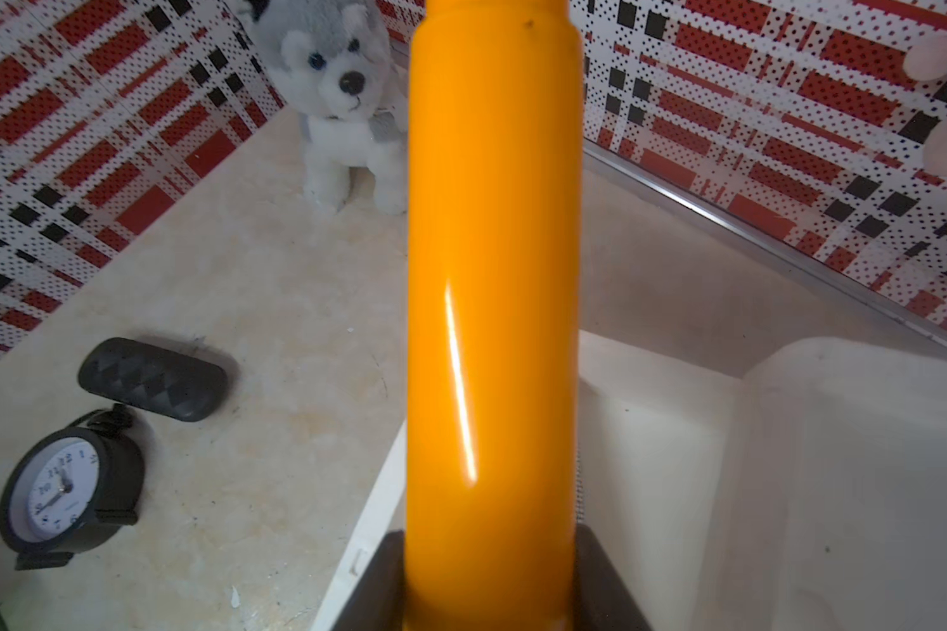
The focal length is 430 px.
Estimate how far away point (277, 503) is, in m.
0.409
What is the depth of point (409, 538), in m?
0.085
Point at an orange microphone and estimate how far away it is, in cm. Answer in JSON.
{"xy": [490, 281], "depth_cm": 8.0}
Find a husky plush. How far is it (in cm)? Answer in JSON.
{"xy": [331, 68], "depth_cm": 37.8}
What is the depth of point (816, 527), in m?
0.149
